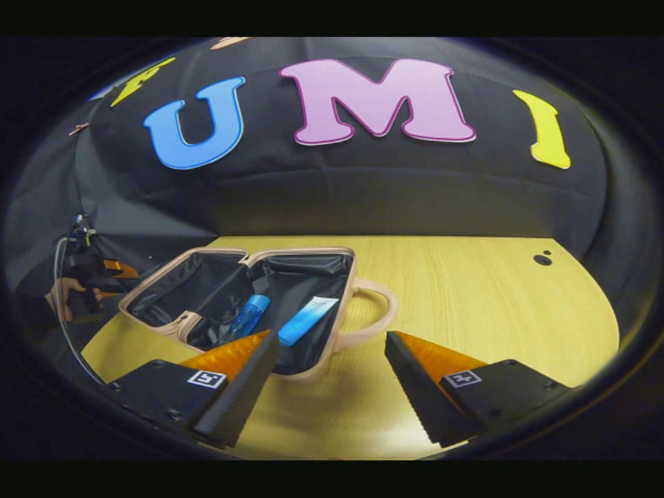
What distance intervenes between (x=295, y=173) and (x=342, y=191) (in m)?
0.119

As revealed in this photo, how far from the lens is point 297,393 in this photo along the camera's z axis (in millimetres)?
196

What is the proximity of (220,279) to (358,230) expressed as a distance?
36.7 centimetres

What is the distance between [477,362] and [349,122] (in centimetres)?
44.6

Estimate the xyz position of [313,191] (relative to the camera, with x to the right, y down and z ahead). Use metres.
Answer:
(-0.042, -0.156, 0.479)

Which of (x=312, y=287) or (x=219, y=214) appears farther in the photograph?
(x=219, y=214)

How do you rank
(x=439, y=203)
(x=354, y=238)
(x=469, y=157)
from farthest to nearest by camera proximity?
(x=354, y=238), (x=439, y=203), (x=469, y=157)

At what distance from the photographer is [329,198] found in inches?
19.29

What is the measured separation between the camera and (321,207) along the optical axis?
1.693ft

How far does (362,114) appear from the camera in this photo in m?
0.319

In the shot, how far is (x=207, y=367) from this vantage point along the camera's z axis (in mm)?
75

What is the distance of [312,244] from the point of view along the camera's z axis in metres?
0.559

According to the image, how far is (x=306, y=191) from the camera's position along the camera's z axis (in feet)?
1.583

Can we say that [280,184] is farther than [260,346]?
Yes

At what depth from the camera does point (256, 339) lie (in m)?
0.124

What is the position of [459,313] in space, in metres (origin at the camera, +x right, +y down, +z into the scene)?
(0.212, 0.115, 0.279)

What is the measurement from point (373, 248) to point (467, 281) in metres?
0.243

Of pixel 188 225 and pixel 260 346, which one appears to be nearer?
pixel 260 346

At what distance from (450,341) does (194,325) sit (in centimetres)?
40.1

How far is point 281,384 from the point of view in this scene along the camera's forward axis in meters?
0.209

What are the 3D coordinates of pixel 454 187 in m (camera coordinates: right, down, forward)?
(0.281, -0.168, 0.396)

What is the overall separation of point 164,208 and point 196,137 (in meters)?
0.335

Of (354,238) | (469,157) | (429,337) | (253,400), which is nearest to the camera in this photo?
(253,400)
